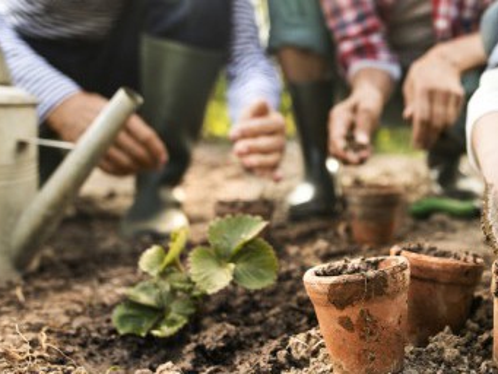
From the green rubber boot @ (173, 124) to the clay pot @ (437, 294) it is 66.1cm.
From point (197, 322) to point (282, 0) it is 60.0cm.
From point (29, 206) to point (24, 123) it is 9.0cm.
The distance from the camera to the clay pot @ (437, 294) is 90.4cm.
